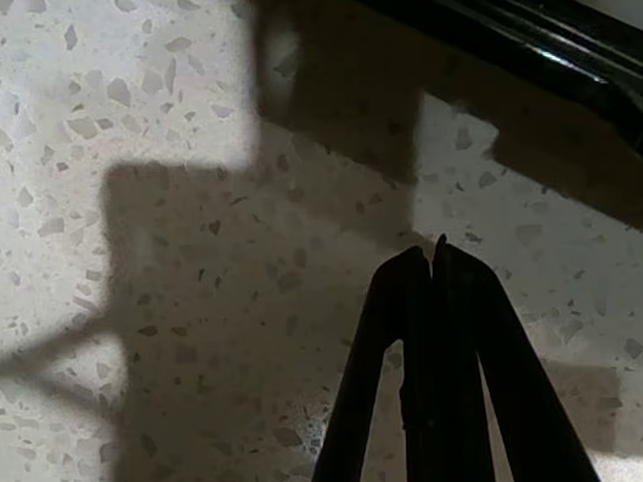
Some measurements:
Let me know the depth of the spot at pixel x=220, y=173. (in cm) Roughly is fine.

15 cm

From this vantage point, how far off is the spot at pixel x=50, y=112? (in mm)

153 mm

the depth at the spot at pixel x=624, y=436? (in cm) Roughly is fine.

15 cm

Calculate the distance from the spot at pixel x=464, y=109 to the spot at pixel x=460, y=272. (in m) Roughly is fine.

0.03 m

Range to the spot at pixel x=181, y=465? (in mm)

174 mm

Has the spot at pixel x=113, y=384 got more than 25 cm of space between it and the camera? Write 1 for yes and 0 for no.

0

